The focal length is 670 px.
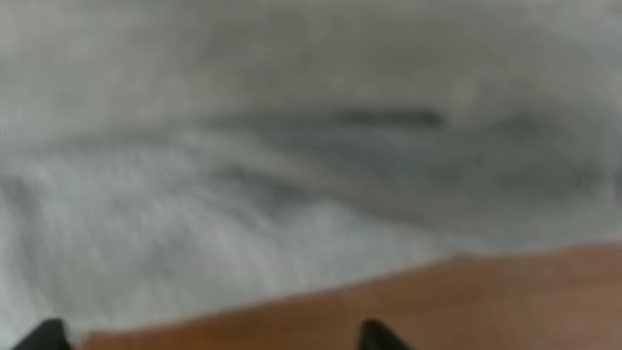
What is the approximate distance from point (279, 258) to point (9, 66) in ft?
0.233

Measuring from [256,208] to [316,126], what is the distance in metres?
0.023

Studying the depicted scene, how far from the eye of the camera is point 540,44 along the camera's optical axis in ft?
0.567

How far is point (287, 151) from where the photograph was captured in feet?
0.501

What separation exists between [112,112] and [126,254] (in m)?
0.030

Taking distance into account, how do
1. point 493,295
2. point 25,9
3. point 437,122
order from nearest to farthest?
1. point 25,9
2. point 437,122
3. point 493,295

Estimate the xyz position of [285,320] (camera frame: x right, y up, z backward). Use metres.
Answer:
(-0.007, -0.035, -0.165)

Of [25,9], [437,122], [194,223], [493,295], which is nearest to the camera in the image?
[25,9]

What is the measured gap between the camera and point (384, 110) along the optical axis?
0.523 feet

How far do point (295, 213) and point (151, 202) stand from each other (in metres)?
0.032

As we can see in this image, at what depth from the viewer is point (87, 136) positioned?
0.134 metres

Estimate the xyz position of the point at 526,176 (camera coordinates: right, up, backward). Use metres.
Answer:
(0.053, 0.000, -0.178)

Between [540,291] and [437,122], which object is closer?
[437,122]

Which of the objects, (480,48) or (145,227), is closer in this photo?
(145,227)

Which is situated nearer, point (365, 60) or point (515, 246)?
point (365, 60)

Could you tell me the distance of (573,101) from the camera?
17.9cm

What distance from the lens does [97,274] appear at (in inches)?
5.49

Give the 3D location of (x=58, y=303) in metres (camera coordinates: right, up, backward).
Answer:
(-0.054, -0.027, -0.139)

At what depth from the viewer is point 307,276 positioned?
0.517 ft

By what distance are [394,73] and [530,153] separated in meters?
0.044

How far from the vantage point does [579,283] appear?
19.7 cm

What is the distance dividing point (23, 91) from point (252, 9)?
5.1cm

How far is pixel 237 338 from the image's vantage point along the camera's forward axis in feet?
0.527
